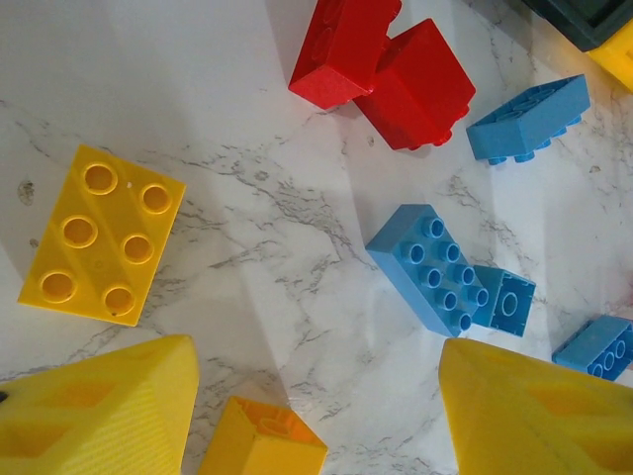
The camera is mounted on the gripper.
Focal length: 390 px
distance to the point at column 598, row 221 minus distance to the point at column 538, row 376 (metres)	0.216
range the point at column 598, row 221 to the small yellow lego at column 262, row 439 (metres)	0.290
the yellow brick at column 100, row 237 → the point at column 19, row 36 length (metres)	0.067
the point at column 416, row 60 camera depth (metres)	0.152
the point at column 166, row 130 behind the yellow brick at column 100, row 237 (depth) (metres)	0.026
